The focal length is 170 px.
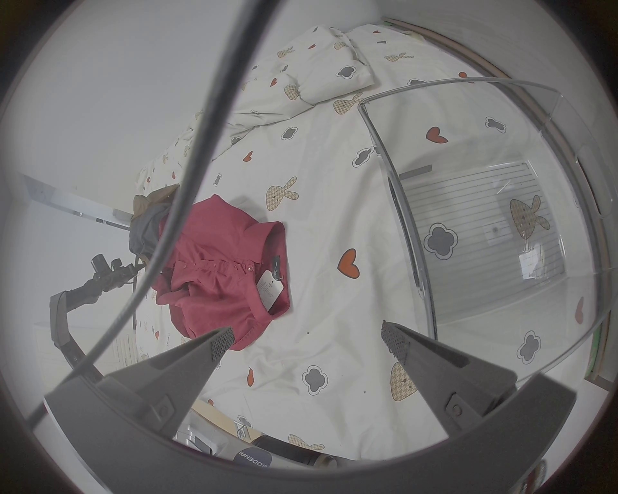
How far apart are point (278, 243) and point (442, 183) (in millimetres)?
289

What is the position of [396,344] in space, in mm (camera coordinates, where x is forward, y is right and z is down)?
(77, 48, 53)

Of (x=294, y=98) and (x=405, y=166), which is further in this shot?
(x=294, y=98)

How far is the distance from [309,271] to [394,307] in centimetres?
13.8

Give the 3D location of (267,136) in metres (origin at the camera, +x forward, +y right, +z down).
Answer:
(0.412, -0.116, -0.315)

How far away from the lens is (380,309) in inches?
8.03

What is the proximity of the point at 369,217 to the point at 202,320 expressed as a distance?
365mm

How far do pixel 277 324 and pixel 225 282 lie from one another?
0.156m

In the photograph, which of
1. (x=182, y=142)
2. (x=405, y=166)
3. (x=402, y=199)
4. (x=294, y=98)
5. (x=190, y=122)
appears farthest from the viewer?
(x=190, y=122)

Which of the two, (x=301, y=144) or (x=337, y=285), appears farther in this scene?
(x=301, y=144)

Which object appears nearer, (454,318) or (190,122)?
(454,318)

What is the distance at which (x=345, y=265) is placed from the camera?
0.789 feet

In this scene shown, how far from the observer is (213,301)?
0.995ft

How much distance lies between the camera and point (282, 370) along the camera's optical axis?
0.245m

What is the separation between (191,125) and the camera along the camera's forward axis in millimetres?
725

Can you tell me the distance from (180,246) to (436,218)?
667mm

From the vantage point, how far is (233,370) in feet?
0.976

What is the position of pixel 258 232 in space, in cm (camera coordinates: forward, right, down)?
(28.8, -8.9, -2.6)

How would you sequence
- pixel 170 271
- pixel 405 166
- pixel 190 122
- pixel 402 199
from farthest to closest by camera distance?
pixel 190 122, pixel 170 271, pixel 405 166, pixel 402 199

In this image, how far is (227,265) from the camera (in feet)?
1.162

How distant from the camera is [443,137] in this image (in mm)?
203

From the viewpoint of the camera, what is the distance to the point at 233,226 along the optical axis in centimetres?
30.3

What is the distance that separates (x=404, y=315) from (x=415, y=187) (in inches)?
7.26
